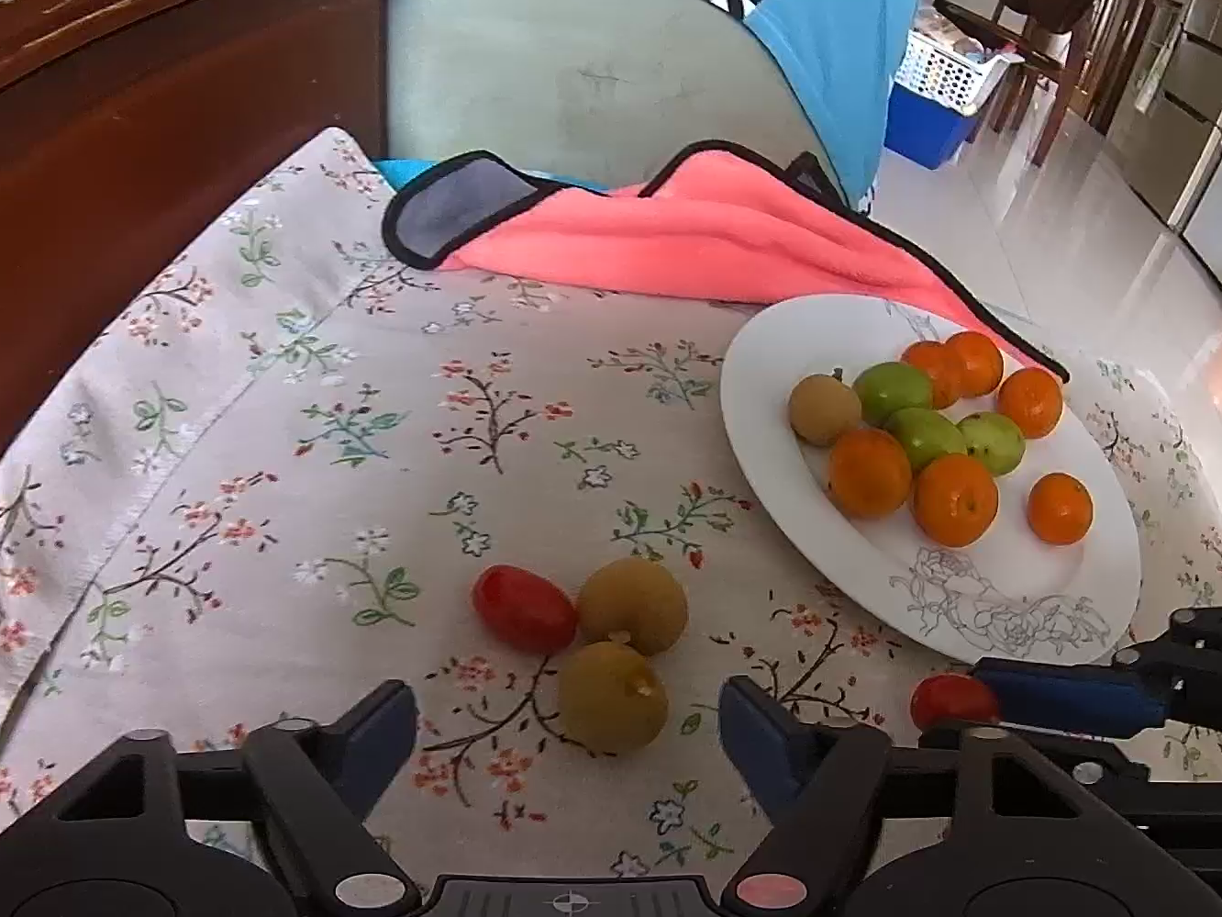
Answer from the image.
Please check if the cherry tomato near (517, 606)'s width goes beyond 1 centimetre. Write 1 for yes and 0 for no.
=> 1
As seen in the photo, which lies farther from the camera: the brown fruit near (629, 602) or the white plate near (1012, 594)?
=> The white plate is further away.
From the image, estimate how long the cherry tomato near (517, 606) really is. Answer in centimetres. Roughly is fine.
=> 3 centimetres or so.
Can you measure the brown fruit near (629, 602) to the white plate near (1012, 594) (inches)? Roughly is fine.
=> approx 6 inches
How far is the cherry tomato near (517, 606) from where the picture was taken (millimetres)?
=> I'd estimate 186 millimetres.
